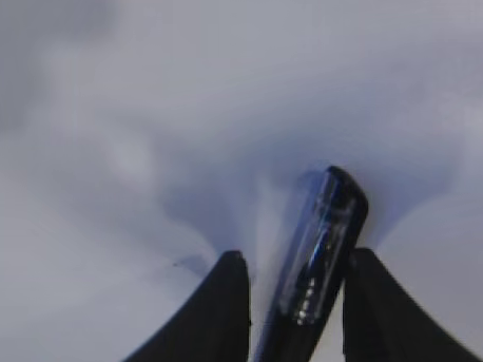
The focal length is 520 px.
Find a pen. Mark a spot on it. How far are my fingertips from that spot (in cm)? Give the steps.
Where the fingertips would meet: pixel (294, 264), depth ≈ 12.1 cm
Pen: pixel (333, 226), depth ≈ 12.1 cm
Forward = object depth - fingertip depth = 12.1 - 12.1 = 0.0 cm
Right of the fingertips ≈ 0.9 cm
Down from the fingertips ≈ -0.9 cm
Distance = √(forward² + right² + down²) = √(0.0² + 0.9² + (-0.9)²) = 1.3 cm
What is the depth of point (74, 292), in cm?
12.6
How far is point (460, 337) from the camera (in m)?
0.14
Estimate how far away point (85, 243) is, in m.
0.12
